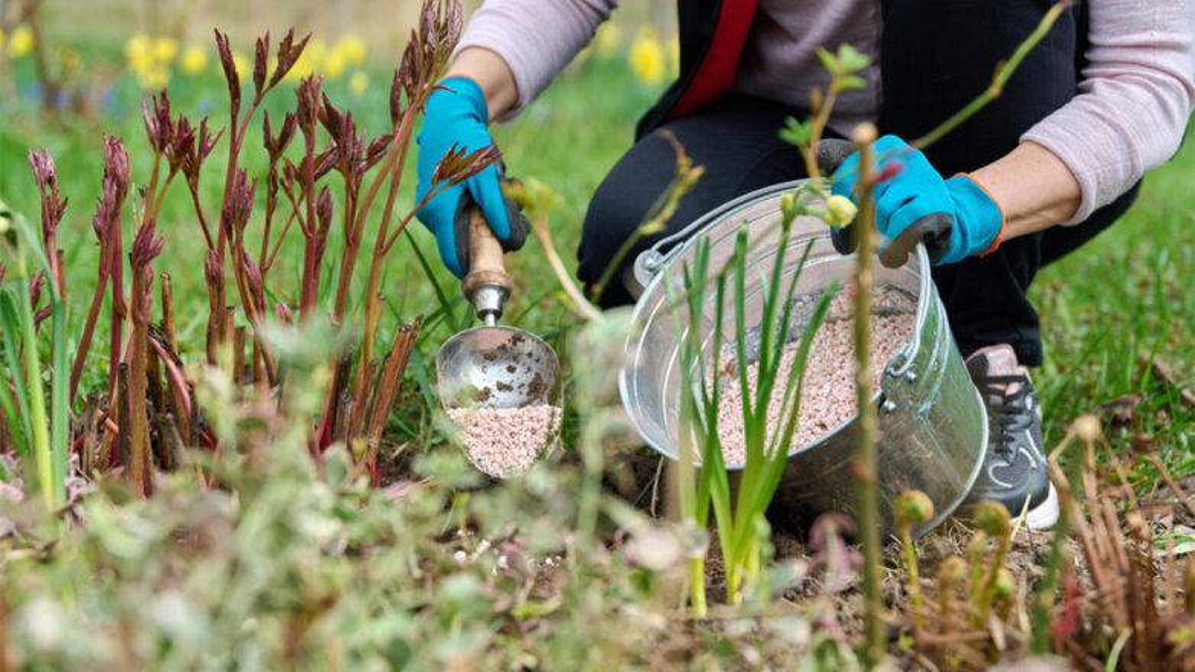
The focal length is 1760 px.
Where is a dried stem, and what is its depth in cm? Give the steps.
Location: (865, 399)
Endpoints: (865, 124), (870, 665)
Size in pixels = sqrt((870 - 865)^2 + (665 - 124)^2) = 541 px
Real size ≈ 33.6 cm
Distance from the camera = focal length * real size / size in pixels = 1760 * 33.6 / 541 = 109.3 cm
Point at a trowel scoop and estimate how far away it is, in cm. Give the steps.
Location: (492, 344)
Endpoints: (476, 208), (501, 407)
Size in pixels = sqrt((501 - 476)^2 + (407 - 208)^2) = 201 px
Real size ≈ 18.3 cm
Distance from the camera = focal length * real size / size in pixels = 1760 * 18.3 / 201 = 160.2 cm
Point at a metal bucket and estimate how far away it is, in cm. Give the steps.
Location: (906, 381)
Endpoints: (637, 261), (977, 469)
Size in pixels = sqrt((977 - 637)^2 + (469 - 261)^2) = 399 px
Real size ≈ 32.5 cm
Distance from the camera = focal length * real size / size in pixels = 1760 * 32.5 / 399 = 143.4 cm
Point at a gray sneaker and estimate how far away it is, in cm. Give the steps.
Location: (1012, 440)
Endpoints: (994, 345), (1032, 529)
Size in pixels = sqrt((1032 - 994)^2 + (529 - 345)^2) = 188 px
Real size ≈ 17.3 cm
Distance from the camera = focal length * real size / size in pixels = 1760 * 17.3 / 188 = 162.0 cm
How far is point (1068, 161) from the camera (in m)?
1.54
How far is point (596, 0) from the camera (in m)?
1.91
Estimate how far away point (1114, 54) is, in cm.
161.5
